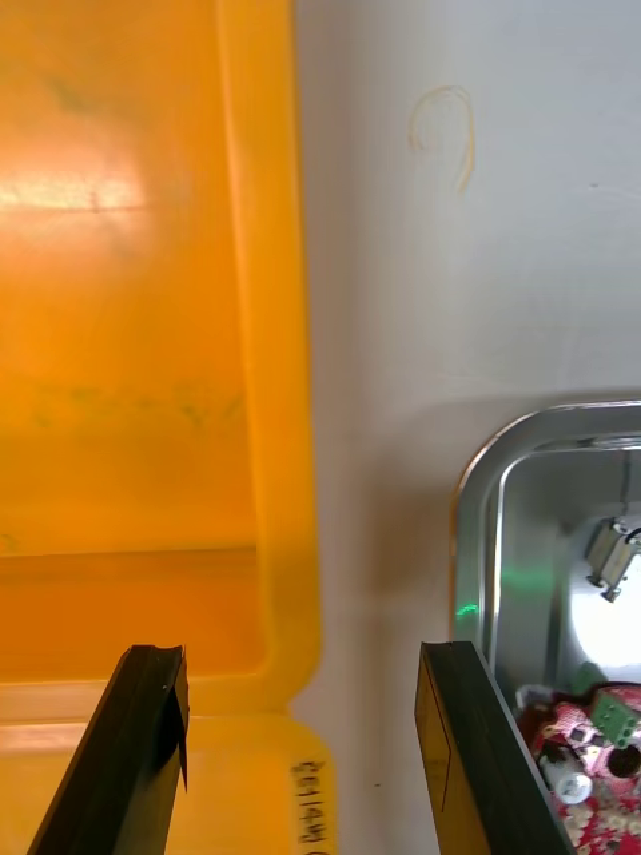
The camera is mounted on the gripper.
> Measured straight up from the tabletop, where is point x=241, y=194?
2.6 inches.
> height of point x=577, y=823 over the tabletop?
0.7 inches.
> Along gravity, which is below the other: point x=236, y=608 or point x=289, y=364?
Point x=236, y=608.
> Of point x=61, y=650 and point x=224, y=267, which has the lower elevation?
Point x=224, y=267.
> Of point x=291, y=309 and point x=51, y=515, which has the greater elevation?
Point x=291, y=309.
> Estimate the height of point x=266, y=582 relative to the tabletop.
2.6 inches.
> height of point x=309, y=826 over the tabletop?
2.7 inches.
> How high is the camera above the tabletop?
7.7 inches.
